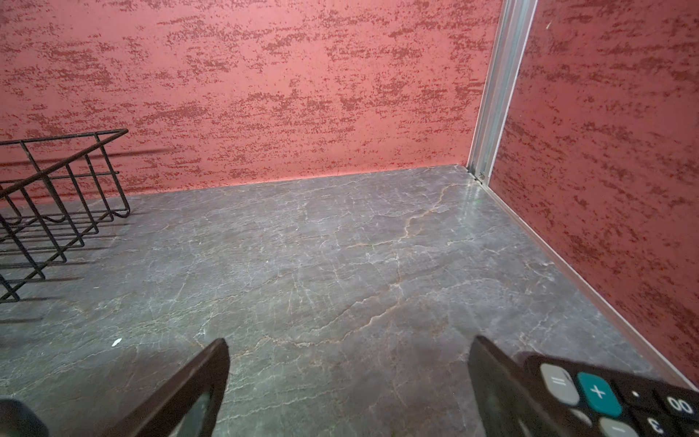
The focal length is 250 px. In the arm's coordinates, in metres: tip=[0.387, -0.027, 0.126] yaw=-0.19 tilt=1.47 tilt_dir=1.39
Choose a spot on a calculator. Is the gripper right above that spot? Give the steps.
Calculator: at (604, 396)
Where the gripper would land: below the picture
Gap right in the picture ≈ 0.157 m
Gap up in the picture ≈ 0.023 m
Picture right, in the arm's axes = (cos(yaw), sin(yaw)) = (cos(-0.19), sin(-0.19)) = (0.982, -0.189)
Picture up, in the arm's axes = (-sin(yaw), cos(yaw)) = (0.189, 0.982)
Move = gap right · picture right + gap up · picture up = 0.157 · (0.982, -0.189) + 0.023 · (0.189, 0.982) = (0.159, -0.007) m
Target = tip + move = (0.387, -0.027) + (0.159, -0.007) = (0.546, -0.034) m
Distance to move = √(0.159² + (-0.007)²) = 0.159 m
Lined up (within 0.02 m)? 0.159 ≥ 0.02, so no
